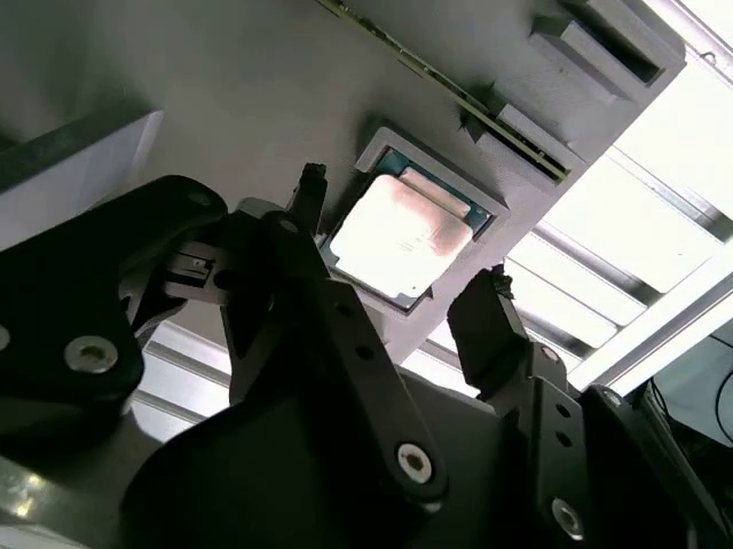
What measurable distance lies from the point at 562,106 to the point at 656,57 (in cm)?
3.3

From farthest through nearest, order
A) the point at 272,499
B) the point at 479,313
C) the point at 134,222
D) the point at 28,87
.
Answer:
1. the point at 28,87
2. the point at 479,313
3. the point at 134,222
4. the point at 272,499

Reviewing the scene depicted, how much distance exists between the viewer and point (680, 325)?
0.214m

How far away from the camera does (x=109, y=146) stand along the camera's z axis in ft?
0.462

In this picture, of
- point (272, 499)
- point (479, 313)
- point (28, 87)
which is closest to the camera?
point (272, 499)

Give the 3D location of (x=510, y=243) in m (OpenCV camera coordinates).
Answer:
(0.060, -0.012, 0.186)

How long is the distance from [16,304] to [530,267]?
184mm

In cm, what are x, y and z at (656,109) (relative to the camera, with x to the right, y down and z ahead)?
(10.5, -5.9, 16.2)

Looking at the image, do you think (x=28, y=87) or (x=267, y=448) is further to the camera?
(x=28, y=87)

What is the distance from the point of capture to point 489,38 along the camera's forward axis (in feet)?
0.479

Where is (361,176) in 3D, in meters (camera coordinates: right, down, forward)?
(-0.001, -0.036, 0.173)

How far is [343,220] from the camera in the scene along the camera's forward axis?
0.562 feet

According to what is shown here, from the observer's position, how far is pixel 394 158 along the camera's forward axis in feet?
0.519

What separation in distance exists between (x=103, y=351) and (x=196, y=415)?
224 mm

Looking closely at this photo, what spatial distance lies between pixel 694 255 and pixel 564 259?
0.056 metres

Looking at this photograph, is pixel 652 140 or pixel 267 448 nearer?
pixel 267 448

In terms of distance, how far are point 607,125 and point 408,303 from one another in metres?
0.099

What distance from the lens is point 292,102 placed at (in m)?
0.160

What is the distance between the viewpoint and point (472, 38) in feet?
0.480

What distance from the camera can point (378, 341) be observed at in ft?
0.275

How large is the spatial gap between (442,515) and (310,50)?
0.465 feet

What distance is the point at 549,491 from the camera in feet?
0.223

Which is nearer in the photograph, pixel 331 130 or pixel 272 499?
pixel 272 499
